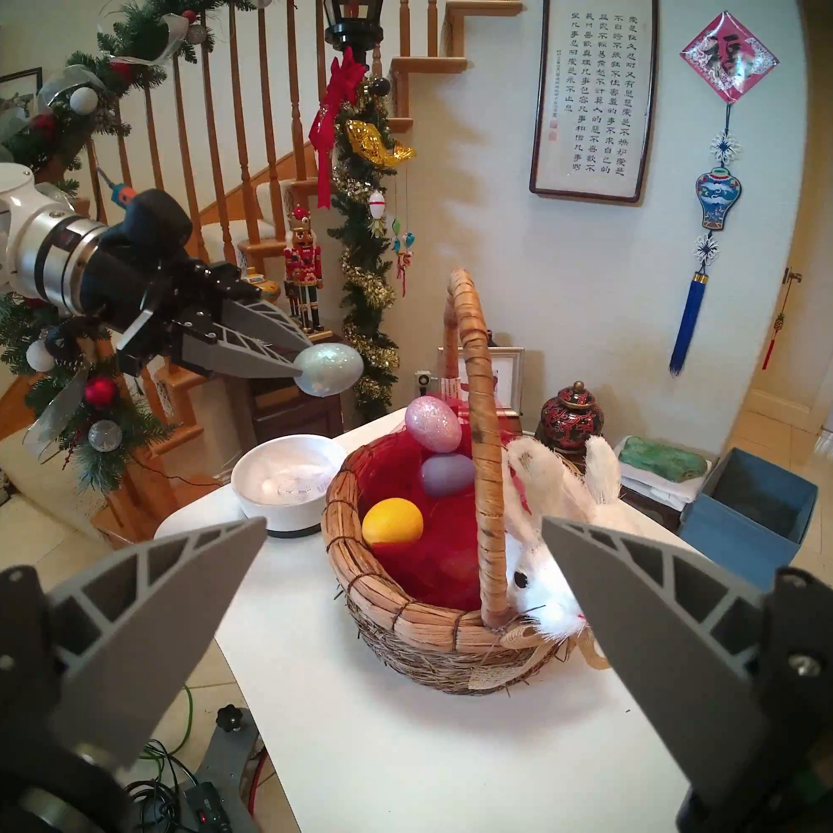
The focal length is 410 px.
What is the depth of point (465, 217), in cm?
142.6
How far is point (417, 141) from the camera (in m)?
1.329
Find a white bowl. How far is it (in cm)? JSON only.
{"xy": [283, 478], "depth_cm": 51.8}
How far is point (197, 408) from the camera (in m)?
1.411
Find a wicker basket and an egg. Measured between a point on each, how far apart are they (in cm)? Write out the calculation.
Wicker basket: pixel (458, 652), depth: about 22.8 cm
Egg: pixel (391, 522), depth: about 28.5 cm
Offset in the image plane: about 7.5 cm
Depth offset = 28.5 - 22.8 = 5.7 cm
Straight-line distance = sqrt(offset in the image plane^2 + depth offset^2) = sqrt(7.5^2 + 5.7^2) = 9.4 cm
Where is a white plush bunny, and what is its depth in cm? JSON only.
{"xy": [540, 594], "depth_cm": 20.6}
